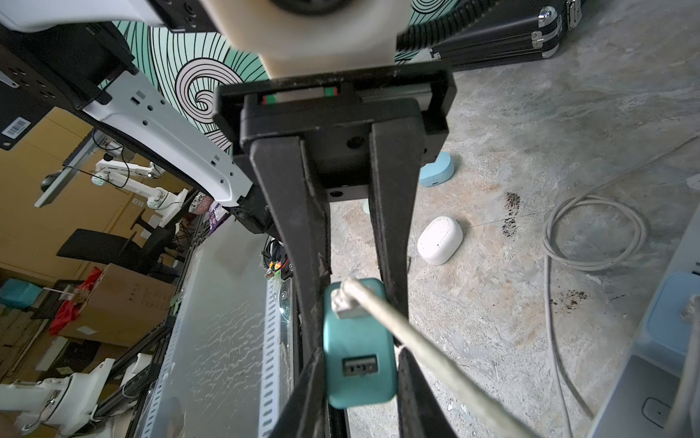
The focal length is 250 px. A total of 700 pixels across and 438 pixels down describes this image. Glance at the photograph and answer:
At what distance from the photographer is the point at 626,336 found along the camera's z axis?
19.0 cm

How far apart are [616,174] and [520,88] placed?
0.626 ft

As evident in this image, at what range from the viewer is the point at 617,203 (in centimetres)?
23.1

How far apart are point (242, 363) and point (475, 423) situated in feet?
1.231

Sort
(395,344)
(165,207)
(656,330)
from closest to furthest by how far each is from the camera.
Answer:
(395,344)
(656,330)
(165,207)

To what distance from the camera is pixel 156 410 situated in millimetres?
542

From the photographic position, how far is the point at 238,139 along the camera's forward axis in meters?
0.112

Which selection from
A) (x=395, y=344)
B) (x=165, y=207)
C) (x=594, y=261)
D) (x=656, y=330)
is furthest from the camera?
(x=165, y=207)

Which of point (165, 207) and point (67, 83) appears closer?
point (67, 83)

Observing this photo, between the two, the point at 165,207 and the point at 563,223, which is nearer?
the point at 563,223

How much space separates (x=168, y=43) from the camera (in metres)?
0.571

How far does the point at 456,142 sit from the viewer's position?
15.60 inches

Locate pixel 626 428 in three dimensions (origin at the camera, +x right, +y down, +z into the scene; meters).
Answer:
(0.173, 0.122, 0.152)

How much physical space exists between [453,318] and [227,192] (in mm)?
370

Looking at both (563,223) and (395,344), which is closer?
(395,344)

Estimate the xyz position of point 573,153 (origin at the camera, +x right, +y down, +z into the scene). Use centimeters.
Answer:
(25.6, -7.0, 28.1)

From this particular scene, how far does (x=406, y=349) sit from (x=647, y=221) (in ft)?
0.920

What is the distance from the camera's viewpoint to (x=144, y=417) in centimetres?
55.6

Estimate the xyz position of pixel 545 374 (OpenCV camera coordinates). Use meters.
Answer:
(0.164, 0.122, 0.207)

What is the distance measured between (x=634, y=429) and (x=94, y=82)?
539mm

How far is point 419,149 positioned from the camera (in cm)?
9.5

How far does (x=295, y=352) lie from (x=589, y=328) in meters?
0.343

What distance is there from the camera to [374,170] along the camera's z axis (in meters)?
0.096
